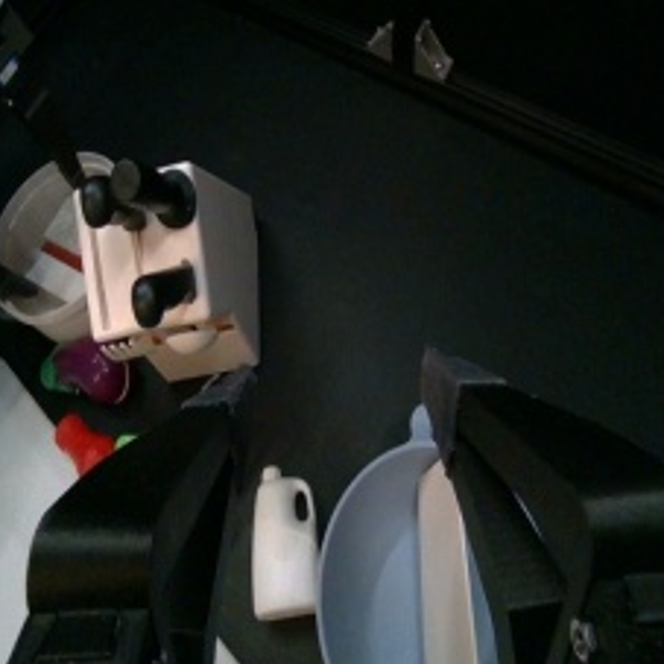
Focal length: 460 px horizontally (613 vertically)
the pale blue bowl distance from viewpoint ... 29.3cm
